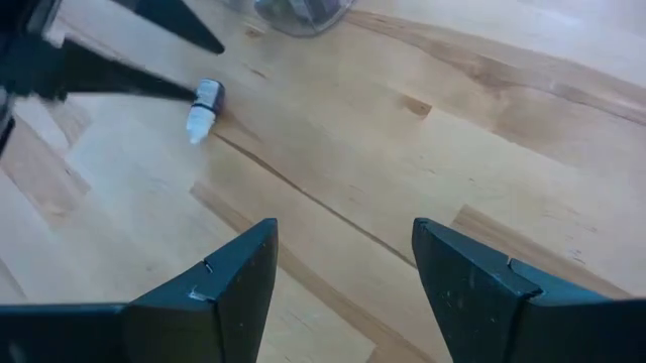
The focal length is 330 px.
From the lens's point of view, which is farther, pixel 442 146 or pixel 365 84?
pixel 365 84

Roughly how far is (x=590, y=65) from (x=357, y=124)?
0.134m

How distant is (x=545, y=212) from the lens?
0.167 metres

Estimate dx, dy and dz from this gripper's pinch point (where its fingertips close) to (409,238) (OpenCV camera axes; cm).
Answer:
(3.7, 1.3, 7.1)

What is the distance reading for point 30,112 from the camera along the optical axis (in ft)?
0.994

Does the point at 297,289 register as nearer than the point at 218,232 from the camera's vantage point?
Yes

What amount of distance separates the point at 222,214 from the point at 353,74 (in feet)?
0.420

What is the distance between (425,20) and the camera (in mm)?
220

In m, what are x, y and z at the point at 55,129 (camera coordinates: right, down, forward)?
(-0.235, -0.045, 0.286)

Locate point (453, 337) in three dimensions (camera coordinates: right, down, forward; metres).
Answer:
(0.033, 0.040, 0.083)

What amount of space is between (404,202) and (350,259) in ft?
0.146

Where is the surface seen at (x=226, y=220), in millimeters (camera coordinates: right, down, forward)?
(-62, 25, 214)

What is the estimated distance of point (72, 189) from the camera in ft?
0.849

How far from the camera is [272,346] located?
182 millimetres

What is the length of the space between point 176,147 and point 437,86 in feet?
0.615

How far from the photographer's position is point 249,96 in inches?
9.44

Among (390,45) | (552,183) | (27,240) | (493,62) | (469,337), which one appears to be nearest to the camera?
(469,337)

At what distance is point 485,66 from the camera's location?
199 mm

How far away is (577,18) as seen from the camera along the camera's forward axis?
193mm

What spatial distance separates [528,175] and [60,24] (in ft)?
1.450

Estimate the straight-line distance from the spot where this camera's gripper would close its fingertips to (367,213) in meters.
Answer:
0.083

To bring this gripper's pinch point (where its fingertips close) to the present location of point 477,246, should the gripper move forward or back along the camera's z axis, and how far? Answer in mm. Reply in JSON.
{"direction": "back", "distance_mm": 26}

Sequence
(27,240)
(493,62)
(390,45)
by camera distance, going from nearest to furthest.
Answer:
(493,62)
(390,45)
(27,240)

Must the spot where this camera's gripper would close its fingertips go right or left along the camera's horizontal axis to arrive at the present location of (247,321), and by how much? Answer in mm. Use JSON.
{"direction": "left", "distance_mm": 27}

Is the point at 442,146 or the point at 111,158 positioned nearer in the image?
the point at 442,146

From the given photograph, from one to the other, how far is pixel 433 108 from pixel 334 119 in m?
0.062

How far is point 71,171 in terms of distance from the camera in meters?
0.265
